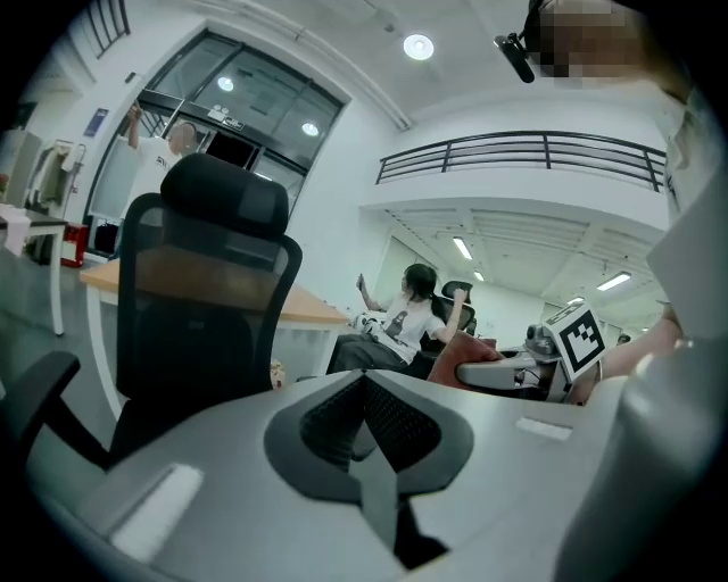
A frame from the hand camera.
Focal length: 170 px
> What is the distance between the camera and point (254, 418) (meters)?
It's roughly 0.048 meters from the lens.
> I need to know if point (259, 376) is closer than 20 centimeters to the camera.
no
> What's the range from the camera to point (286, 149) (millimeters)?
Somewhere near 2362 millimeters.
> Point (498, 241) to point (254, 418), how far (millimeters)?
roughly 4155 millimeters
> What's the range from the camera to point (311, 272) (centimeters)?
306.6 centimeters.
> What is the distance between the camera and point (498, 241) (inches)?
Depth: 115.5 inches.
